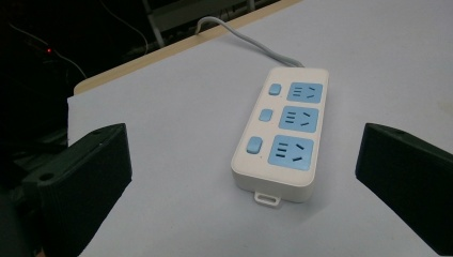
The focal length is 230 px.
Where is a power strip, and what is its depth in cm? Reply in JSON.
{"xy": [276, 153], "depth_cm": 20.3}
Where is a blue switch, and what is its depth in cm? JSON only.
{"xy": [253, 147], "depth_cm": 21.1}
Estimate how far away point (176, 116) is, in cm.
31.3
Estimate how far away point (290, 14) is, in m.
0.475
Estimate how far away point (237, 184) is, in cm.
21.2
